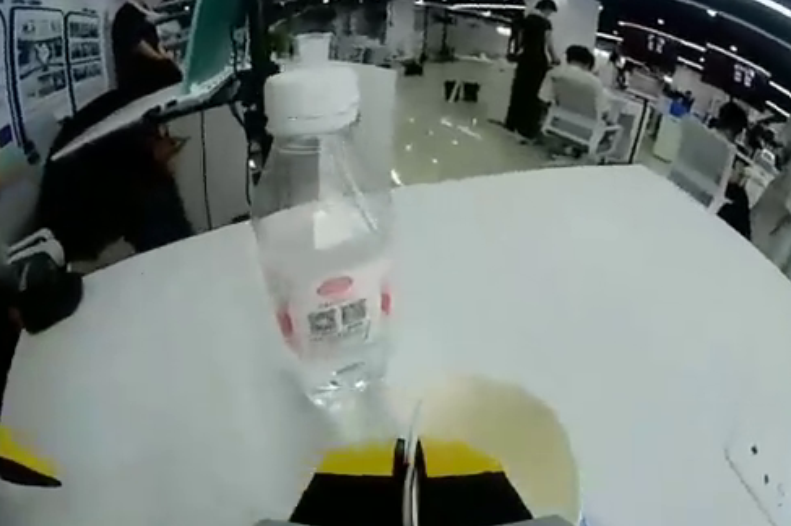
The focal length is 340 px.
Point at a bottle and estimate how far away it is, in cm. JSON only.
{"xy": [320, 202], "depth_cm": 11.0}
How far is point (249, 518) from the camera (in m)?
0.14
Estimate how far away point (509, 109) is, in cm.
302.4
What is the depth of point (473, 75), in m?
4.00
